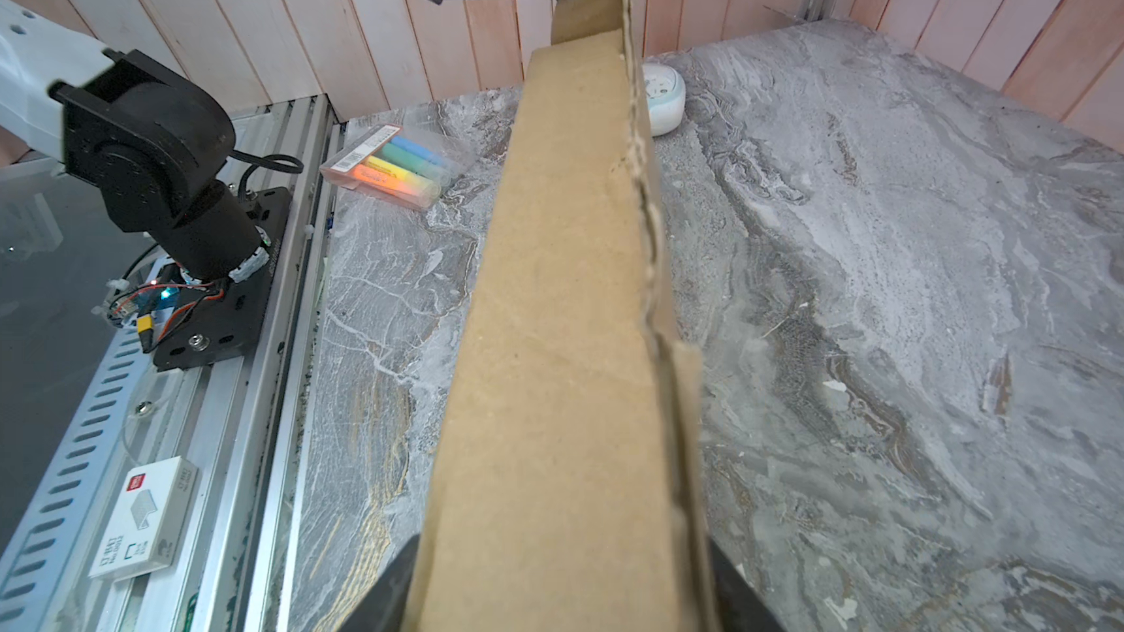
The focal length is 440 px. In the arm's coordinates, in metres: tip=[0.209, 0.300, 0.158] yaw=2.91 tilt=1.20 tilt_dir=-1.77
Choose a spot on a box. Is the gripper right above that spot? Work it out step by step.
Box: at (153, 500)
Going straight down, the gripper lands at: (551, 555)
Error right in the image ≈ -0.237 m
Error up in the image ≈ 0.066 m
Image right, in the arm's axes = (cos(yaw), sin(yaw)) = (cos(2.91), sin(2.91)) = (-0.973, 0.230)
Image up, in the arm's axes = (-sin(yaw), cos(yaw)) = (-0.230, -0.973)
Move = error right × image right + error up × image up = -0.237 × (-0.973, 0.230) + 0.066 × (-0.230, -0.973) = (0.215, -0.119) m
New position = tip + move = (0.209, 0.300) + (0.215, -0.119) = (0.424, 0.181) m
Length of the move = √(0.215² + (-0.119)²) = 0.246 m
Lined up (within 0.02 m)? 0.246 ≥ 0.02, so no
